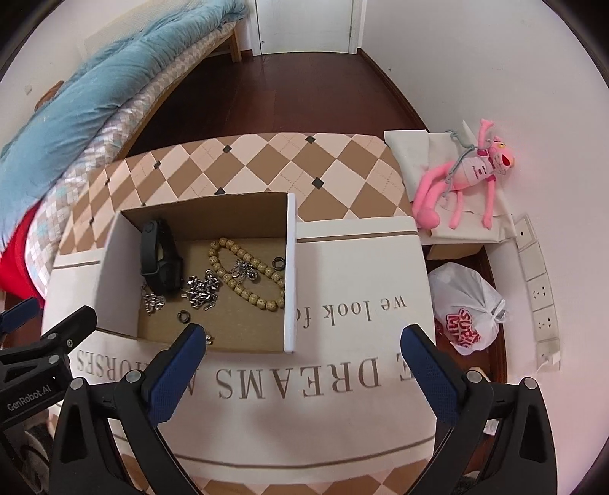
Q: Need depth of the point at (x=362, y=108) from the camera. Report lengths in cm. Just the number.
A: 108.2
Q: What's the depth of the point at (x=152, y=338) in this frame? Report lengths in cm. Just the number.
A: 20.0
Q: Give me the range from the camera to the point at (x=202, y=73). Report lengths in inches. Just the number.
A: 54.6
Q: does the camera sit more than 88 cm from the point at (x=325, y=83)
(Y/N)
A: Y.
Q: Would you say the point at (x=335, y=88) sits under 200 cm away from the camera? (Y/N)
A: Y.
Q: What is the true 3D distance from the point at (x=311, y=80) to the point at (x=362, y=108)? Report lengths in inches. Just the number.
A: 18.4
